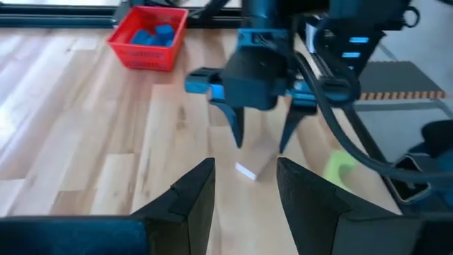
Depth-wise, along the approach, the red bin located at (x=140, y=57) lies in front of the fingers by 32.0cm.
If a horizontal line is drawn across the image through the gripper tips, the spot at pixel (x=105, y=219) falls below it.
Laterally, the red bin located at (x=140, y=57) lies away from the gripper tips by 16.4cm to the left.
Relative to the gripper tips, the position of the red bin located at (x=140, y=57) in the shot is higher.
